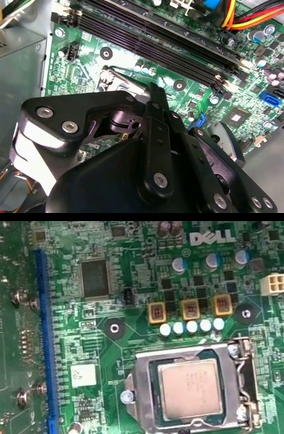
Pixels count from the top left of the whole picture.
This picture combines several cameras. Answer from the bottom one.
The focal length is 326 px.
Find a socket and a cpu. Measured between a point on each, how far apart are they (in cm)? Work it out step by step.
Socket: pixel (239, 392), depth: about 17.9 cm
Cpu: pixel (191, 389), depth: about 17.5 cm
Gap across the image: about 2.8 cm
Depth gap = 17.9 - 17.5 = 0.4 cm
Distance = sqrt(gap across the image^2 + depth gap^2) = sqrt(2.8^2 + 0.4^2) = 2.8 cm
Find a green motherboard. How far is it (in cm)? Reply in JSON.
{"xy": [283, 355], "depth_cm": 18.4}
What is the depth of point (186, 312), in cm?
17.8
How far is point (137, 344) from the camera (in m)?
0.182
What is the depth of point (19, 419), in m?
0.126
